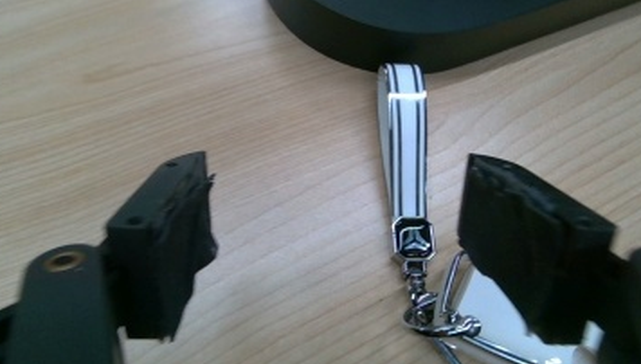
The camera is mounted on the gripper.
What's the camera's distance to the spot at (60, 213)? ~0.155 m.
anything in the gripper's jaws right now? Nothing, jaws are open
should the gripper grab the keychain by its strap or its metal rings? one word Strap
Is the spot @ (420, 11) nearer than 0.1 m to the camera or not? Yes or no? No.
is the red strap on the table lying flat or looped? The strap is white with dark stripes, not red, and it's looped.
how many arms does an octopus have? An octopus has eight arms.
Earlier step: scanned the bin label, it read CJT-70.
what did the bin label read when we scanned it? The bin label read CJT-70.
